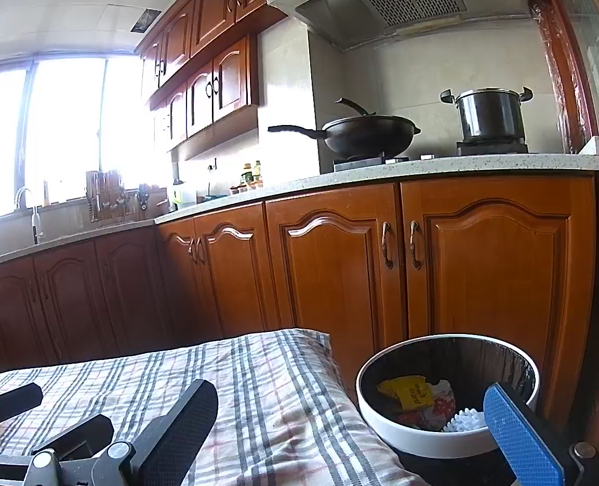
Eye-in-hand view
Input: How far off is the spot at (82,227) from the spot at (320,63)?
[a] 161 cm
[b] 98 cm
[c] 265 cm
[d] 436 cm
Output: [a] 161 cm
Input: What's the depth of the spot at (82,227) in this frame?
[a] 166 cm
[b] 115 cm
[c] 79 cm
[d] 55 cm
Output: [a] 166 cm
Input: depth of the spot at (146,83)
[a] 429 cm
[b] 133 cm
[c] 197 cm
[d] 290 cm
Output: [c] 197 cm
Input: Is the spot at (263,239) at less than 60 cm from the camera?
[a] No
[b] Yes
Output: [a] No
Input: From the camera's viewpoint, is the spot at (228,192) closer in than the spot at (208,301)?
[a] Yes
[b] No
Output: [b] No
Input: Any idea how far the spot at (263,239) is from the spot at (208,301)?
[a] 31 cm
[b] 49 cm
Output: [b] 49 cm
